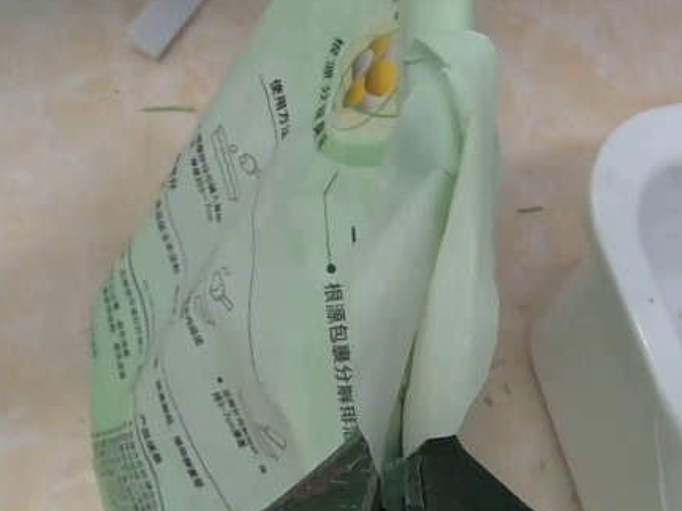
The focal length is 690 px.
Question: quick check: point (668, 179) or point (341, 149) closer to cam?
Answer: Point (341, 149)

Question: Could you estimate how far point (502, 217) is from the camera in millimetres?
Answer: 383 mm

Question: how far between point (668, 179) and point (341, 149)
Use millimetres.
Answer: 136 mm

